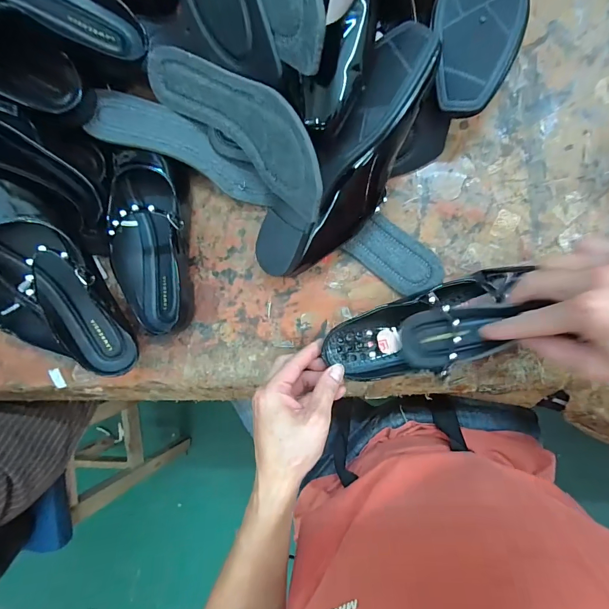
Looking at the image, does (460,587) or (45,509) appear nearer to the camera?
(460,587)

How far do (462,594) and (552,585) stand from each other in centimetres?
5.0

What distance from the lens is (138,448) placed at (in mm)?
948

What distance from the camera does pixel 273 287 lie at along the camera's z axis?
414 mm

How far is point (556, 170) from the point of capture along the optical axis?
1.169 feet

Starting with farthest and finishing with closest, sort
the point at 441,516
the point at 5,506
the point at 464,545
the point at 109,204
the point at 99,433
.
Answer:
the point at 99,433
the point at 5,506
the point at 109,204
the point at 441,516
the point at 464,545

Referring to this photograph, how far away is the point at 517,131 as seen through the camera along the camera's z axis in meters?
0.366

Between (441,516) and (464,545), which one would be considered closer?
(464,545)

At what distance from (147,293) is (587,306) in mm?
412

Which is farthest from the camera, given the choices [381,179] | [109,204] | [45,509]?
[45,509]

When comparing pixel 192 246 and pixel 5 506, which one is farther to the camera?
pixel 5 506

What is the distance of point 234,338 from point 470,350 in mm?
253

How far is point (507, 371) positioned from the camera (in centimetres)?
36.0

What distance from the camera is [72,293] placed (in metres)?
0.389

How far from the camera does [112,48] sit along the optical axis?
384mm

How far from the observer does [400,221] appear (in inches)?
15.35

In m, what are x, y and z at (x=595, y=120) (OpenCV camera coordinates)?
(0.277, -0.173, 0.347)

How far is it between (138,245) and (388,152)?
29.0cm

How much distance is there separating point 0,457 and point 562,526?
0.729 m

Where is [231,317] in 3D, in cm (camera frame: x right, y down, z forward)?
(-8.3, 1.8, 42.1)

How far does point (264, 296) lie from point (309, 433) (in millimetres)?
167

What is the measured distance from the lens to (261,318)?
41.2 centimetres

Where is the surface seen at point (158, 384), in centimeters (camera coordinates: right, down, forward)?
(-17.8, 10.1, 44.6)
